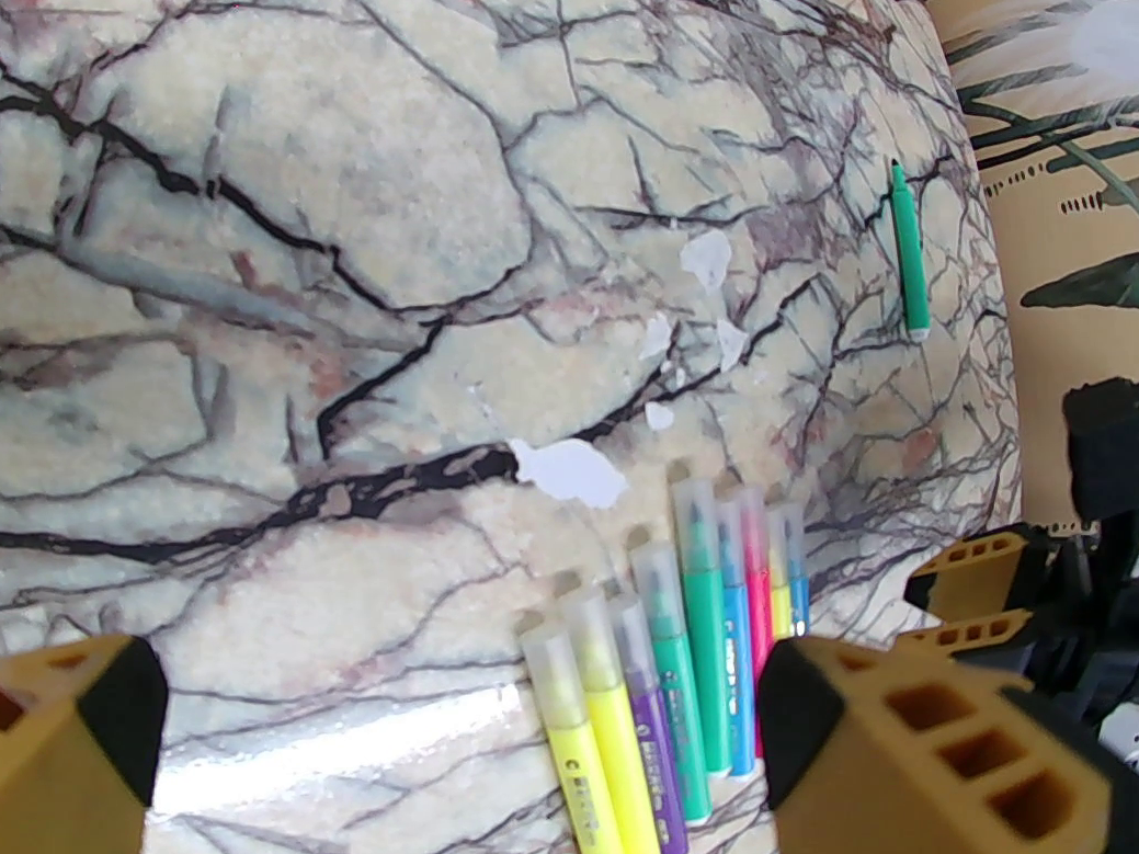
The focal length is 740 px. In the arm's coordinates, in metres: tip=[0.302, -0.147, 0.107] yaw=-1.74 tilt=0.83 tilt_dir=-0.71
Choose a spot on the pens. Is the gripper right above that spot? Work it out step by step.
Pens: at (682, 684)
Where the gripper would land: (238, 574)
Gap right in the image ~ 0.154 m
Gap up in the image ~ -0.054 m
Image right, in the arm's axes = (cos(yaw), sin(yaw)) = (cos(-1.74), sin(-1.74)) = (-0.168, -0.986)
Image up, in the arm's axes = (-sin(yaw), cos(yaw)) = (0.986, -0.168)
Move = gap right * image right + gap up * image up = 0.154 * (-0.168, -0.986) + (-0.054) * (0.986, -0.168) = (-0.079, -0.143) m
Target = tip + move = (0.302, -0.147) + (-0.079, -0.143) = (0.223, -0.290) m
Distance to move = sqrt((-0.079)**2 + (-0.143)**2) = 0.163 m
Lined up (within 0.02 m)? 0.163 >= 0.02, so no
